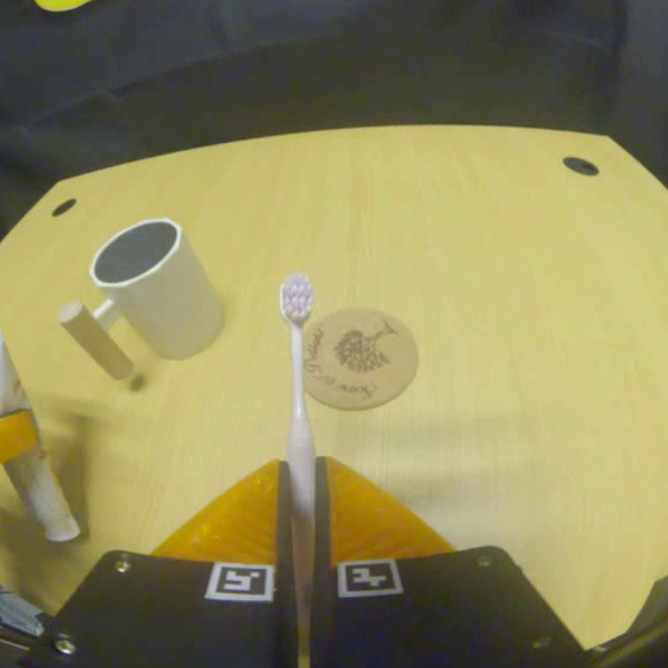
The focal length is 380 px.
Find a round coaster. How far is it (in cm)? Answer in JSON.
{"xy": [360, 343], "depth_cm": 30.2}
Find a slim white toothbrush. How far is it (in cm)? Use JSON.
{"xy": [295, 295], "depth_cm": 16.7}
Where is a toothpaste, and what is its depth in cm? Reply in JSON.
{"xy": [5, 399], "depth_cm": 17.9}
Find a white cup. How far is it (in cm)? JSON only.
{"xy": [148, 274], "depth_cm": 23.9}
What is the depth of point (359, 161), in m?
0.519
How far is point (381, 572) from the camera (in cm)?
6.5
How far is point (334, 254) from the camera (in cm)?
38.5
